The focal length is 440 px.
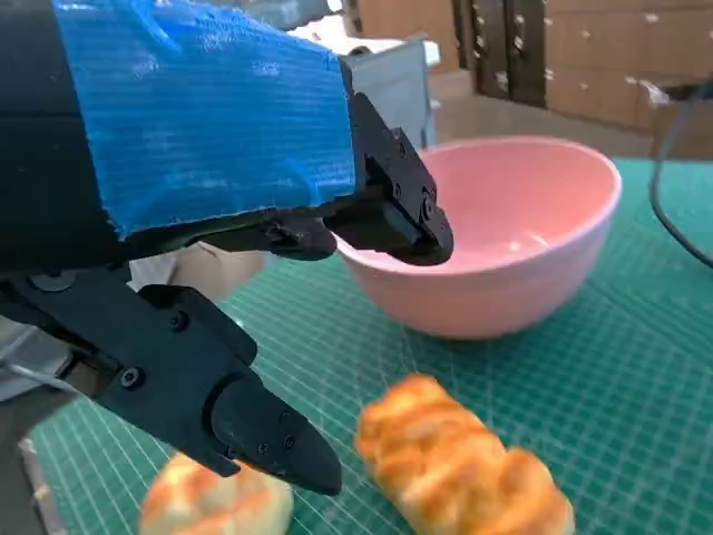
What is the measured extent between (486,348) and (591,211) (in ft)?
0.384

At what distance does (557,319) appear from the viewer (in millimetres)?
305

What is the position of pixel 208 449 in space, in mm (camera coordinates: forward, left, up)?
(85, 29, -35)

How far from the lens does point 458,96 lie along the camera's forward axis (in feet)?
11.118

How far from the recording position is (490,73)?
3001 millimetres

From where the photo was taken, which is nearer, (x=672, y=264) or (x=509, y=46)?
(x=672, y=264)

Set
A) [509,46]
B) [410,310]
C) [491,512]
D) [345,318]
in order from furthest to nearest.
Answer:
[509,46] → [345,318] → [410,310] → [491,512]

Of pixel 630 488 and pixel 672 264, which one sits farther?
pixel 672 264

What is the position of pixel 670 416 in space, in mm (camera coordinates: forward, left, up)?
(227, -166, -77)

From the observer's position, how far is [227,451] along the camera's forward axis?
0.287ft

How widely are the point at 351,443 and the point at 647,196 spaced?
35.6 cm

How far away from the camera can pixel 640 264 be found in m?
0.331

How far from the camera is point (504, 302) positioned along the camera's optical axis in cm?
24.4

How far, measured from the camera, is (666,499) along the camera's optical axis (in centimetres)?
19.6

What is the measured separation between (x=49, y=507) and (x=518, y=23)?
3082mm

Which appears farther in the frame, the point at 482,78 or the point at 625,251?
the point at 482,78

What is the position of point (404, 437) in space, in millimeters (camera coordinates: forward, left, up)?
(209, -24, -80)

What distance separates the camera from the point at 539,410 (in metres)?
0.249

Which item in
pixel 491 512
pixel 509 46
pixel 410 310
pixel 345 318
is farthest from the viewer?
pixel 509 46

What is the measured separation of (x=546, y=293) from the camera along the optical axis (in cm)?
24.6

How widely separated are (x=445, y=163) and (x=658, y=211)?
188mm

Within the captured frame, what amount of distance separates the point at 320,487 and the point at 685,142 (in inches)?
71.64

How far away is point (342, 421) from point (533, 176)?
235mm
